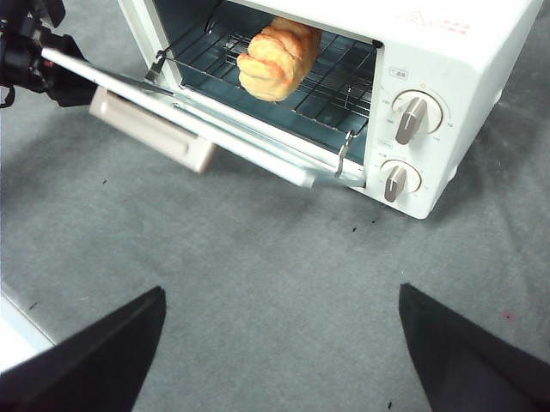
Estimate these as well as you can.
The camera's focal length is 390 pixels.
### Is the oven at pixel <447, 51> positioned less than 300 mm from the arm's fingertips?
yep

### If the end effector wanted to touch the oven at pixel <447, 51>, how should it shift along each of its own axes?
right 100 mm, up 73 mm, forward 150 mm

